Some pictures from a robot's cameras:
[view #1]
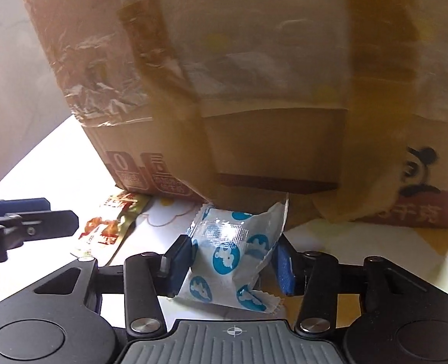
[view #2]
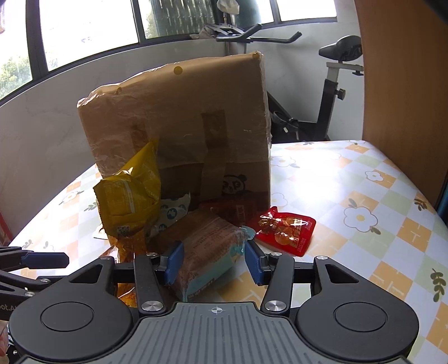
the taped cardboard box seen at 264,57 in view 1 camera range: 11.9 centimeters
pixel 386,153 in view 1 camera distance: 12.3 centimeters
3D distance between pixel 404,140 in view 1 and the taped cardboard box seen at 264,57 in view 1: 7.6 centimeters
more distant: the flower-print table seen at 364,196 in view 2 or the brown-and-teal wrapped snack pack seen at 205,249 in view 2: the flower-print table
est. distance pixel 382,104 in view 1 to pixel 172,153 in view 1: 13.6 centimeters
